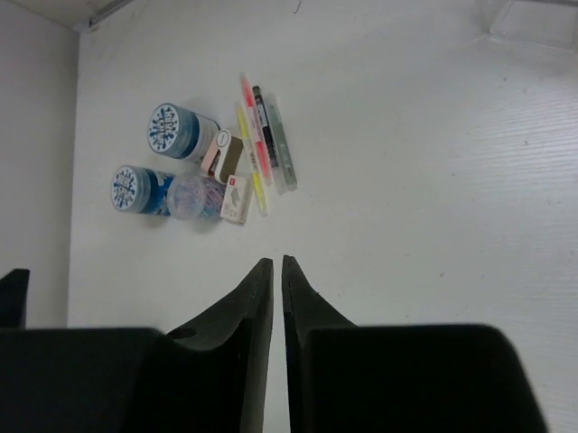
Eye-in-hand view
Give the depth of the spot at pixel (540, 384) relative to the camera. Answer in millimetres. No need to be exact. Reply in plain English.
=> The spot at pixel (540, 384) has a depth from the camera of 274 millimetres.
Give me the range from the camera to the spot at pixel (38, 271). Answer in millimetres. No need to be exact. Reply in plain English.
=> The range from the camera to the spot at pixel (38, 271) is 649 millimetres.
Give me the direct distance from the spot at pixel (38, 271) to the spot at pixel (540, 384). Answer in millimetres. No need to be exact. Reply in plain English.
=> The Euclidean distance from the spot at pixel (38, 271) to the spot at pixel (540, 384) measures 758 millimetres.
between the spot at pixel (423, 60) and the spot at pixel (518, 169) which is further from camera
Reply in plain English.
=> Ranking the spot at pixel (423, 60) and the spot at pixel (518, 169) by depth, the farther comes out as the spot at pixel (423, 60).
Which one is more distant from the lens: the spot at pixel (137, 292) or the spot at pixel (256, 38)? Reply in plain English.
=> Looking at the spot at pixel (137, 292) and the spot at pixel (256, 38), the one further back is the spot at pixel (137, 292).
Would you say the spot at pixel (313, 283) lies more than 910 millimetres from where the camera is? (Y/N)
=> N
